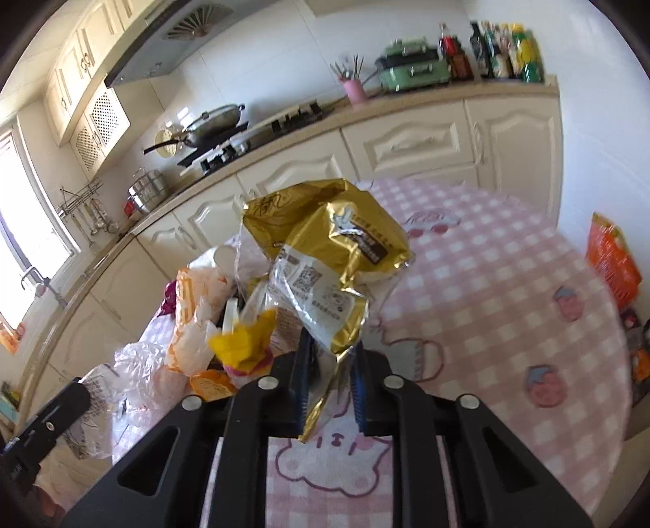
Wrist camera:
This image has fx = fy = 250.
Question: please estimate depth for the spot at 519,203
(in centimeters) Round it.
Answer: 20 cm.

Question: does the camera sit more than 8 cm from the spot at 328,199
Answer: Yes.

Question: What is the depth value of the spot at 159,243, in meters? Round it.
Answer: 1.10 m.

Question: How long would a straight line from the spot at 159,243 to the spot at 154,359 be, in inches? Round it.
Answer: 46 in.

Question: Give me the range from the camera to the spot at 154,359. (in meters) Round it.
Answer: 0.20 m.

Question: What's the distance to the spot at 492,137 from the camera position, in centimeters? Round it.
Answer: 58 cm.

